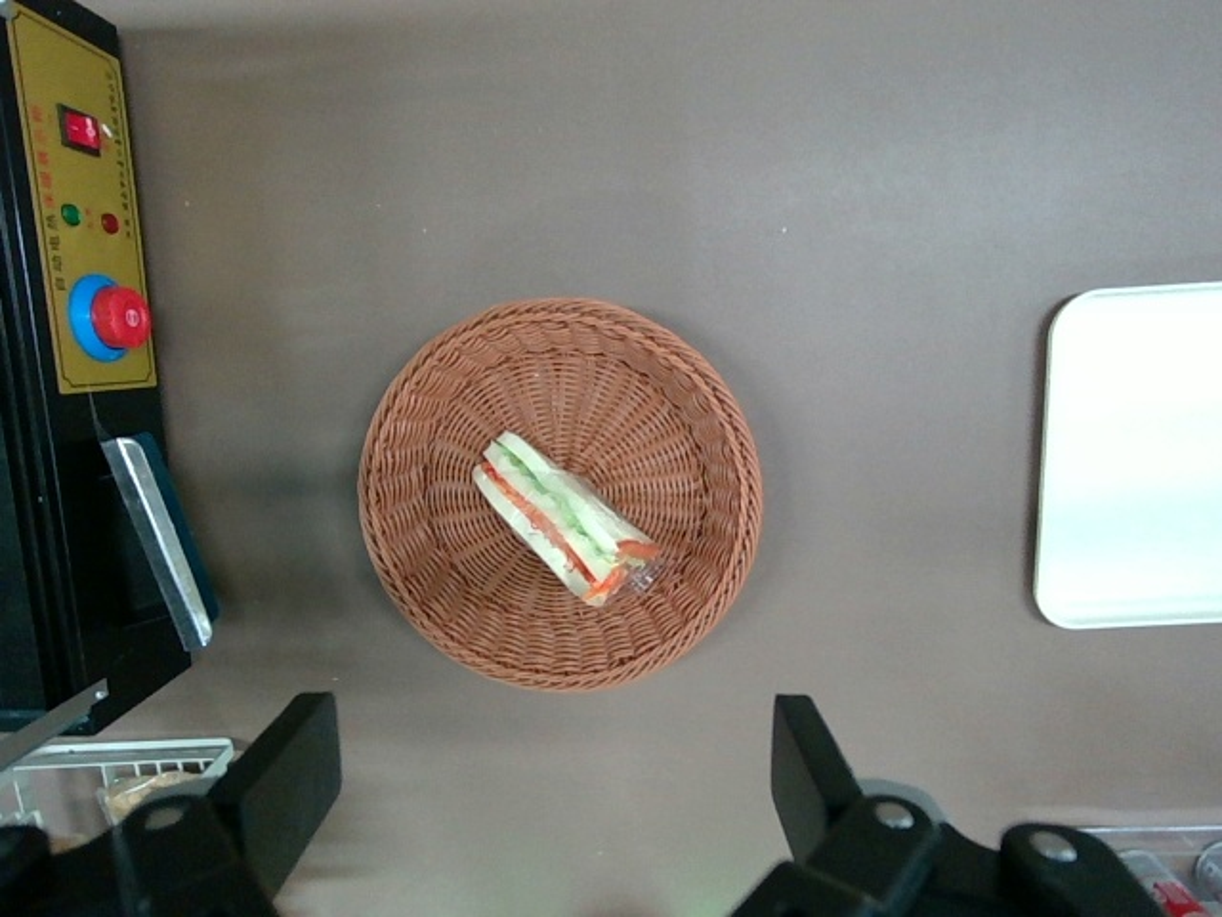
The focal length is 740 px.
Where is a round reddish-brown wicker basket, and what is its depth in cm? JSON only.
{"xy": [667, 383], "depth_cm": 54.3}
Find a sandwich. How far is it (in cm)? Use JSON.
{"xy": [568, 520], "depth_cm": 49.1}
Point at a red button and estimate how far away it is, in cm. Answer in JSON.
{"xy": [123, 318], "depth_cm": 51.2}
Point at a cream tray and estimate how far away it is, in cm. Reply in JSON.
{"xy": [1137, 459], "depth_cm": 56.8}
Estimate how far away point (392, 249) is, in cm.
55.7
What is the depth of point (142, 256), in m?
0.56
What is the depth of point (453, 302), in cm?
56.3
